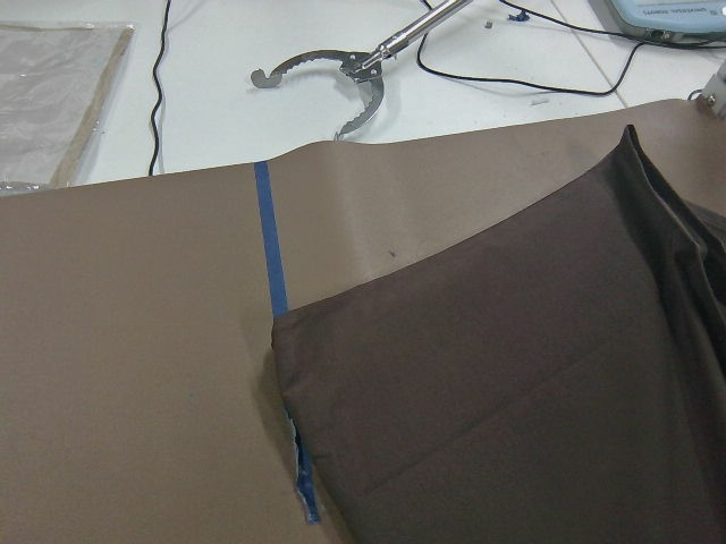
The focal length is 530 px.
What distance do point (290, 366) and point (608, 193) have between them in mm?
261

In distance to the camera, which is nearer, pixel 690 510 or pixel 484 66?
pixel 690 510

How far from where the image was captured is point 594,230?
14.51 inches

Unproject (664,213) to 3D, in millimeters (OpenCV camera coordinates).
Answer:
(202, -41, 354)

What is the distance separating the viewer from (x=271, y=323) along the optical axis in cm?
32.5

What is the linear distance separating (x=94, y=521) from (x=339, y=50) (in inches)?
20.99

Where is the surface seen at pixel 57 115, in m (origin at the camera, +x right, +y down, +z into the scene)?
(-0.329, -0.172, 0.566)

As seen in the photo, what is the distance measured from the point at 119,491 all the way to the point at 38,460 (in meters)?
0.050

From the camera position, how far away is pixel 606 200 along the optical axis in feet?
1.257

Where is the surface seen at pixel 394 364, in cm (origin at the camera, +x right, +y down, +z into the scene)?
(1.8, 5.3, 31.2)

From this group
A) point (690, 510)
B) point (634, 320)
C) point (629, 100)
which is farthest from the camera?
point (629, 100)

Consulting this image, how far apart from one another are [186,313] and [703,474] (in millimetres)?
307

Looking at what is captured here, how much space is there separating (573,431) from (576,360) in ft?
0.141

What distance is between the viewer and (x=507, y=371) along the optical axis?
0.311 meters

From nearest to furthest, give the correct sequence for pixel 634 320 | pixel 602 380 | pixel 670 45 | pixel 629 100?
pixel 602 380 < pixel 634 320 < pixel 629 100 < pixel 670 45

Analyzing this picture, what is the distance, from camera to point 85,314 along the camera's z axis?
1.076ft

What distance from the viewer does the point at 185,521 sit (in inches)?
10.44

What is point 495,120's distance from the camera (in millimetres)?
580

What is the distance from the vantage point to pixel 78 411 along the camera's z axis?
0.968 ft

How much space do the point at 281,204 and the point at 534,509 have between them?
248mm

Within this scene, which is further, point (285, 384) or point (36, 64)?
point (36, 64)

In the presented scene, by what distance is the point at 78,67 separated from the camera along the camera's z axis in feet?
2.009

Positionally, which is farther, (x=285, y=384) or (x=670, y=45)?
(x=670, y=45)
